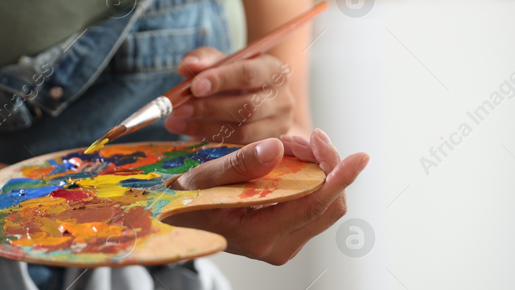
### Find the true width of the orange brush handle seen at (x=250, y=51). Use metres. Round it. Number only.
0.01

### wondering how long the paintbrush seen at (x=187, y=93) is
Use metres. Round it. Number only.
0.22

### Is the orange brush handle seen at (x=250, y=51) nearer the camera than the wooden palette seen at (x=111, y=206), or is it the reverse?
wooden palette

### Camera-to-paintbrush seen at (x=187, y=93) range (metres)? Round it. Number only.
0.88

